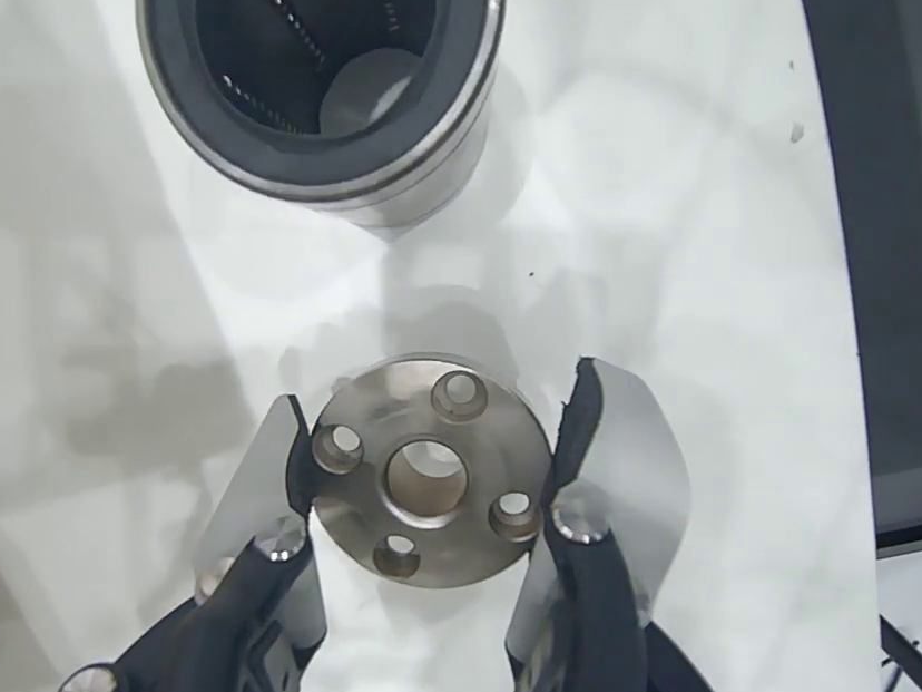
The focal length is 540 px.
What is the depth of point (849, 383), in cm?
13.5
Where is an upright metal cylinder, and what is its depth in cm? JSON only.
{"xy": [324, 23], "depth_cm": 10.8}
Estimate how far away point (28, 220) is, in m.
0.154
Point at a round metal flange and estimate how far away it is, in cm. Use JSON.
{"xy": [420, 470], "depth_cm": 11.6}
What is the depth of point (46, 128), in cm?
14.7
